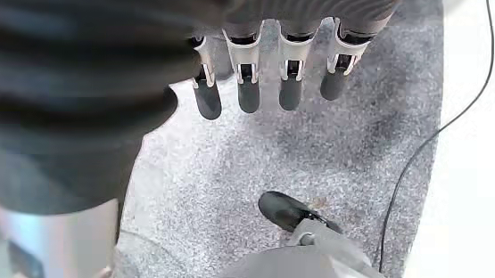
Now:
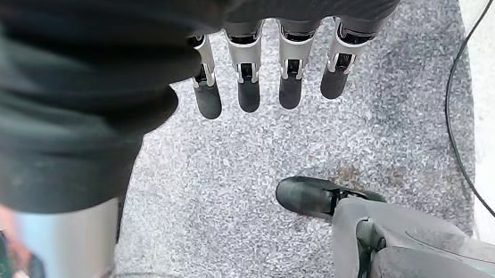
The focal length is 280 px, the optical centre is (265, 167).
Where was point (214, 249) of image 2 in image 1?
[194, 231]
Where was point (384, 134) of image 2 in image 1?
[357, 181]
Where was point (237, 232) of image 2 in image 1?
[218, 222]
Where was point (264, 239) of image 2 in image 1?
[238, 234]
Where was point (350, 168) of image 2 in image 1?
[323, 199]
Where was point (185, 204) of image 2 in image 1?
[183, 187]
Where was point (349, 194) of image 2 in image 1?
[315, 218]
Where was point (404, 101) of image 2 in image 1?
[379, 160]
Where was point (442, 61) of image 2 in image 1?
[416, 141]
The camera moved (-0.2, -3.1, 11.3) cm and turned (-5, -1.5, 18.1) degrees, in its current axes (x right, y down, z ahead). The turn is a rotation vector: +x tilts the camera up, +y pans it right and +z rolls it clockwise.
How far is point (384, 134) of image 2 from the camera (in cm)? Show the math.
In image 1: (357, 181)
Lens distortion: small
Corrected for the turn = (357, 181) rotated by (5, 1.5, -18.1) degrees = (361, 126)
Shift in x = 361 - 384 = -23 px
Pixels from centre = 361 - 265 = 96 px
Depth = (focal length × move right - pixels from centre × move ahead) / shift = (280 × (-0.2) - 96 × 11.3) / (-23) = (-56 - 1084.8) / (-23) = -1140.8 / (-23) = 49.6 cm
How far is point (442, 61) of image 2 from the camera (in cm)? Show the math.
In image 1: (416, 141)
Lens distortion: small
Corrected for the turn = (416, 141) rotated by (5, 1.5, -18.1) degrees = (408, 67)
Shift in x = 408 - 442 = -34 px
Pixels from centre = 408 - 265 = 143 px
Depth = (focal length × move right - pixels from centre × move ahead) / shift = (280 × (-0.2) - 143 × 11.3) / (-34) = (-56 - 1615.9) / (-34) = -1671.9 / (-34) = 49.2 cm
